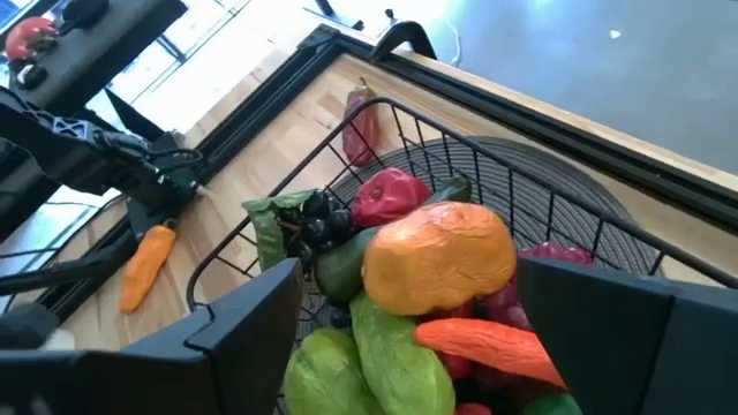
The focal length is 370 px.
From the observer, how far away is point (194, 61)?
284.4cm

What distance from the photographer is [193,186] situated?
55.6cm

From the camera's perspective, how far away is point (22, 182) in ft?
2.502

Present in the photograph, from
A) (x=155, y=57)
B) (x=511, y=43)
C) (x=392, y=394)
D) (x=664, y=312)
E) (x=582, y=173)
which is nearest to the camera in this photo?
(x=664, y=312)

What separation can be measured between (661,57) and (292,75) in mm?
1351

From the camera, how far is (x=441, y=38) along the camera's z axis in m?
1.864

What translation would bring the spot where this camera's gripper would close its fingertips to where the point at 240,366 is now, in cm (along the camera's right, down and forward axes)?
(-3.5, 1.0, -4.2)

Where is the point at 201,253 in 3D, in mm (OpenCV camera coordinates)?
(-236, 60, 502)

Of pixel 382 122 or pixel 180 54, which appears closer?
pixel 382 122

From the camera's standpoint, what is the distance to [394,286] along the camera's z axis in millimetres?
204

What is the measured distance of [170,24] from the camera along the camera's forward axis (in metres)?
0.815

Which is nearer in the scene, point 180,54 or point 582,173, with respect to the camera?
point 582,173

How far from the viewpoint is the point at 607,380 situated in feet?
0.237

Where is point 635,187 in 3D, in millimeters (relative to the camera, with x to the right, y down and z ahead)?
(214, -18, 304)

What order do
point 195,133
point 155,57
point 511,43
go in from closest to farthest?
point 195,133 → point 511,43 → point 155,57

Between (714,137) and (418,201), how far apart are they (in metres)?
1.256

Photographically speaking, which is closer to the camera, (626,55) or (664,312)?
(664,312)

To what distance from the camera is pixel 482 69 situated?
1.631m

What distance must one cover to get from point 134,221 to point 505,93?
0.552 m

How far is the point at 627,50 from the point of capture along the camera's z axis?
1357 millimetres

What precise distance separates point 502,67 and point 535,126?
1.380 metres

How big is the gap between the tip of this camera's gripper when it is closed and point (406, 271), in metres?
0.093

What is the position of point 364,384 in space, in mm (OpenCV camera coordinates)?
(-7, 106, 224)

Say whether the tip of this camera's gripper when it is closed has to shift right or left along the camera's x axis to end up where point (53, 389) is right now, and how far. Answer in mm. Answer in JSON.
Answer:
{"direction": "left", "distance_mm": 41}

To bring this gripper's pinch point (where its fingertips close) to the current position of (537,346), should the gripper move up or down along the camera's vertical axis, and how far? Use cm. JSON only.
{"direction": "down", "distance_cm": 5.2}

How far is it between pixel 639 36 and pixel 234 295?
69.31 inches

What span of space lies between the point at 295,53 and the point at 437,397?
589 mm
